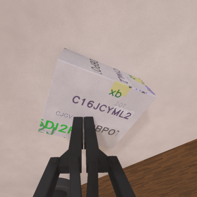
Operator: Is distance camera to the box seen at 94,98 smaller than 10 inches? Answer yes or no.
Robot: yes
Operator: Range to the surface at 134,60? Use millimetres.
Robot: 152 millimetres
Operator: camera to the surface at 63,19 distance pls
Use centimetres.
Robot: 11.8 centimetres
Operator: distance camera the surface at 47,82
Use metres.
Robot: 0.153 metres
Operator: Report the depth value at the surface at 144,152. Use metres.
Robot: 0.267 metres
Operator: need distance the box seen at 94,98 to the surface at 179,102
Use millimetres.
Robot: 149 millimetres
